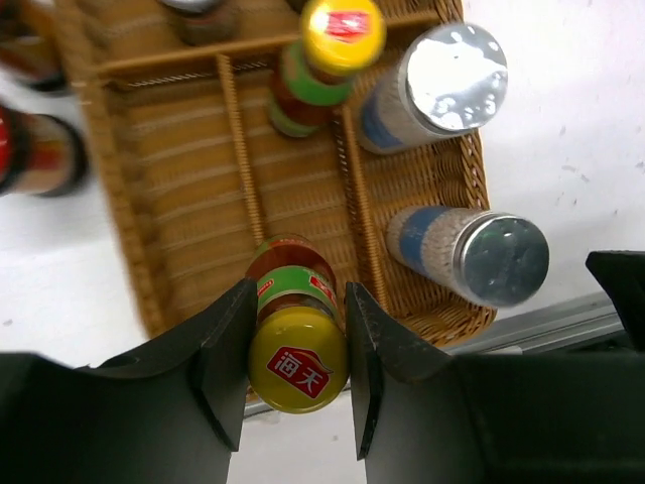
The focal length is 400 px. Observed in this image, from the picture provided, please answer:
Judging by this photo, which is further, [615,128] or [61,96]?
[615,128]

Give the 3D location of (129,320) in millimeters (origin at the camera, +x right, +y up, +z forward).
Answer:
(-170, -68, 360)

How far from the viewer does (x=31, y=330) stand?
349mm

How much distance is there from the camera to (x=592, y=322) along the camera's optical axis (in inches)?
17.20

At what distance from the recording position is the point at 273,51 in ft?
1.000

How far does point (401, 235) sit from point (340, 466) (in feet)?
0.828

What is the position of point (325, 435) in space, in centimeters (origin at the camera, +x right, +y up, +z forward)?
(1.0, -19.2, 40.0)

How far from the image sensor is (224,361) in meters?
0.099

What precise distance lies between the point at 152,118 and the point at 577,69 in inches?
16.18

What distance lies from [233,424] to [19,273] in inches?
12.95

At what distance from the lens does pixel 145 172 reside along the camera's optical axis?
33.6 cm

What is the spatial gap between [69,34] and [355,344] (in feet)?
0.971

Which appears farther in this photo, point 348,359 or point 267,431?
point 267,431

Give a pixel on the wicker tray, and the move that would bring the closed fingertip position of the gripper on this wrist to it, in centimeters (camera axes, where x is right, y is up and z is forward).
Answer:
(131, 182), offset (-13.8, 6.7, 15.9)

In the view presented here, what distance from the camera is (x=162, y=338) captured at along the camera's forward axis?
0.091m

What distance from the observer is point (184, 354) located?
0.079 m

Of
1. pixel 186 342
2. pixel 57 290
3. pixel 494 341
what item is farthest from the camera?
pixel 494 341

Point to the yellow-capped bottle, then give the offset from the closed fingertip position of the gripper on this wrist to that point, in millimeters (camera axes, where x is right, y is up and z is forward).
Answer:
[298,375], offset (0, -23, -27)

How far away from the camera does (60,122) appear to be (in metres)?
0.303
